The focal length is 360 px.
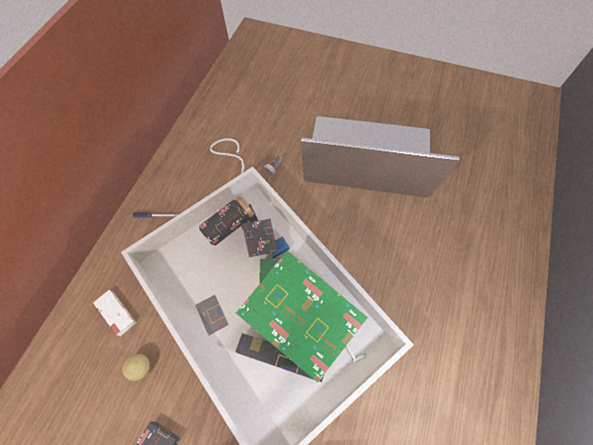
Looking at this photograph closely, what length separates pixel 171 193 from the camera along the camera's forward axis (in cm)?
105.0

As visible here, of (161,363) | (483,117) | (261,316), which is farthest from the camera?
(483,117)

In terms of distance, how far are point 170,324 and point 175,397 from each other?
0.166 metres

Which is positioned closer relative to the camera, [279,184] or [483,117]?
[279,184]

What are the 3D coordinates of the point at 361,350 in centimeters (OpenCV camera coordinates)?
(15.3, 30.1, 84.5)

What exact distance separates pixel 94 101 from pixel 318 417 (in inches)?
37.90

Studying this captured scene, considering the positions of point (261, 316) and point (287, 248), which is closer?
point (261, 316)

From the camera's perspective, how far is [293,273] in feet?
2.394

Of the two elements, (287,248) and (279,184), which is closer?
(287,248)

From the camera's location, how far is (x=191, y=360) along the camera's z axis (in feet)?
2.548

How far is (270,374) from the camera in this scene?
82.7 cm

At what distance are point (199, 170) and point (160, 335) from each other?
0.480 m

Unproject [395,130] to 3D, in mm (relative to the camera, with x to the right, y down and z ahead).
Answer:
(305, -285, 1116)

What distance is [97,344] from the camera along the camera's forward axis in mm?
868

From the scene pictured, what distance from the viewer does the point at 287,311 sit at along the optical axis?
28.34 inches

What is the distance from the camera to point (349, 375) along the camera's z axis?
82.2 centimetres

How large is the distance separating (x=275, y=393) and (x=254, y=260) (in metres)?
0.324

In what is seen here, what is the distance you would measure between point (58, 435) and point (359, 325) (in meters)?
0.696

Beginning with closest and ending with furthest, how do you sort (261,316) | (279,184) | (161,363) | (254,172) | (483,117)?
(261,316), (161,363), (254,172), (279,184), (483,117)

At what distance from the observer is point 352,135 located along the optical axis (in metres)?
1.111

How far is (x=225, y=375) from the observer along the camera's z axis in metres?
0.828

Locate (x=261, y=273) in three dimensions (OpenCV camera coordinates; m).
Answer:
(-0.087, 0.128, 0.898)

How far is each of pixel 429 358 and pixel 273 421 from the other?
0.380 m
